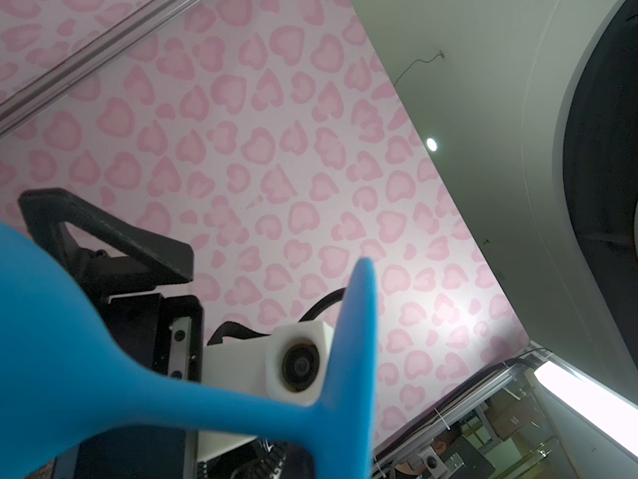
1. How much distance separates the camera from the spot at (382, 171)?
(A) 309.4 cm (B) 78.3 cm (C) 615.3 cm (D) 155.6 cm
B
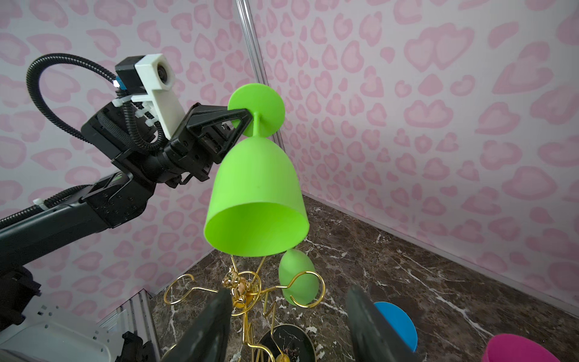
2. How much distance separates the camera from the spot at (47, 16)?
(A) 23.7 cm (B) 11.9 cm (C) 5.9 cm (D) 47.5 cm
D
